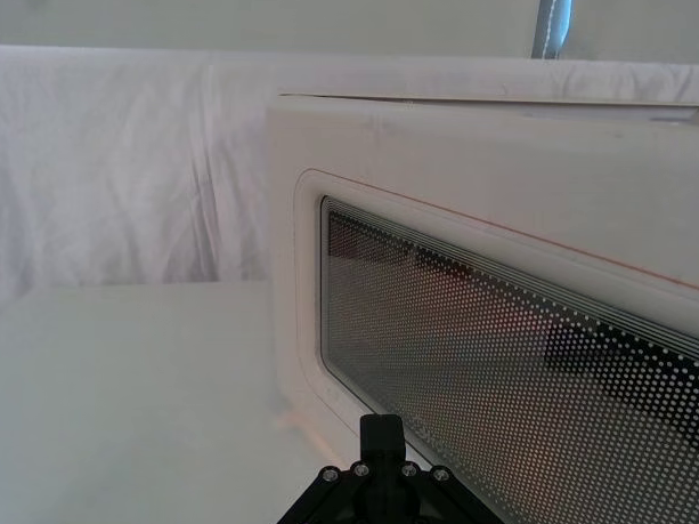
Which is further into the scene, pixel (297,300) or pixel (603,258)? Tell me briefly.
pixel (297,300)
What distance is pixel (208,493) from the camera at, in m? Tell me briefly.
Depth: 0.314 m.
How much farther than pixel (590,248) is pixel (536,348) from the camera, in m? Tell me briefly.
About 0.035 m.
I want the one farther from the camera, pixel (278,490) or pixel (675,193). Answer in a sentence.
The farther one is pixel (278,490).
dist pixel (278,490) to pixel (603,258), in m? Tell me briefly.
About 0.273 m apart.
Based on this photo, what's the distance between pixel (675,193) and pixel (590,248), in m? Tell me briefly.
approx 0.029 m
